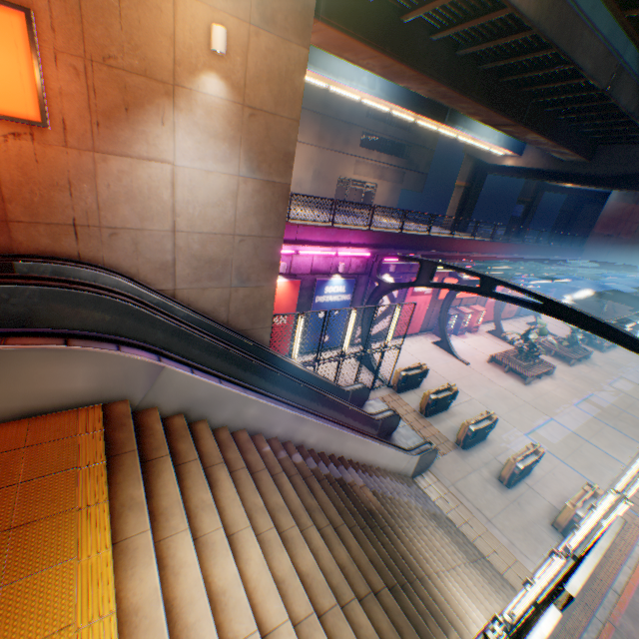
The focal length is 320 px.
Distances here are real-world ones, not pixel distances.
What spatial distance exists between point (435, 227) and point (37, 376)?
4037cm

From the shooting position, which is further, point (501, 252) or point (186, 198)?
point (501, 252)

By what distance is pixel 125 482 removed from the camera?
11.0 feet

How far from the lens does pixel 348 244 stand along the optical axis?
1642 cm

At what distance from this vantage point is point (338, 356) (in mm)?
13703

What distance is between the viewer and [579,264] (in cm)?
2420

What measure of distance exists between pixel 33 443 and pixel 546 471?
662 inches

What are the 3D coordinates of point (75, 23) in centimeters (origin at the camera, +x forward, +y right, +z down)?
(553, -423, -513)

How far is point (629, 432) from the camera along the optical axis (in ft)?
56.2

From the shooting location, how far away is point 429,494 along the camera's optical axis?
11.3m

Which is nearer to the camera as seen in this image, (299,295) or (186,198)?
(186,198)

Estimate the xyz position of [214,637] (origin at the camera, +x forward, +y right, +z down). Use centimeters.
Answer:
(259, -86, 258)

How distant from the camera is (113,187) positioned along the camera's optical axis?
22.4 ft

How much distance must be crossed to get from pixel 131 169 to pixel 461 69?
15263mm

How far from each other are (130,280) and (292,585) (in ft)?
23.1

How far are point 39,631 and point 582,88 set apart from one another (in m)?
24.6

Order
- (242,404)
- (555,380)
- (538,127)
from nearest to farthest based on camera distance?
(242,404) → (538,127) → (555,380)

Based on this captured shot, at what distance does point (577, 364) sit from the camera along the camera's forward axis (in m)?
24.1

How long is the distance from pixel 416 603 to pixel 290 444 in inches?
129

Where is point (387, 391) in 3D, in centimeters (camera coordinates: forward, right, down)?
(1644, 352, 372)

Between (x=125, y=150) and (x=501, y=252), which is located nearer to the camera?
(x=125, y=150)

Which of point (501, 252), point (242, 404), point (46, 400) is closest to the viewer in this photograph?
point (46, 400)

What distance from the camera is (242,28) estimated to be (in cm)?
679
